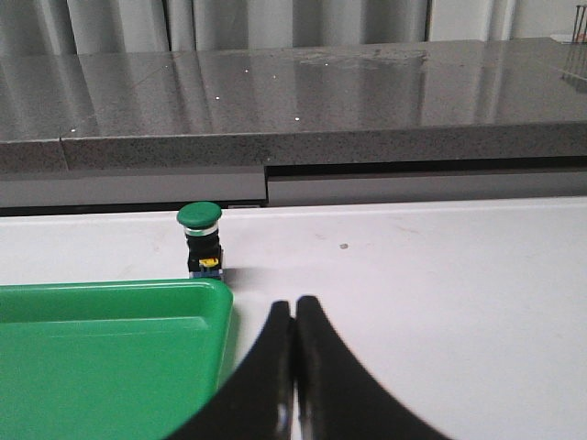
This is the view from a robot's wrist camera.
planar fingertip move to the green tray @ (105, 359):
Left by 14.7 cm, down by 16.0 cm.
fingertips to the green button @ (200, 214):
28.6 cm.
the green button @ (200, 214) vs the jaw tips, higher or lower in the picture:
Higher.
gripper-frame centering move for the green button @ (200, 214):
Left by 8.3 cm, down by 7.0 cm.
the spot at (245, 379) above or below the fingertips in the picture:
Below.
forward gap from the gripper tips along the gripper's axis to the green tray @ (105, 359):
18.8 cm.
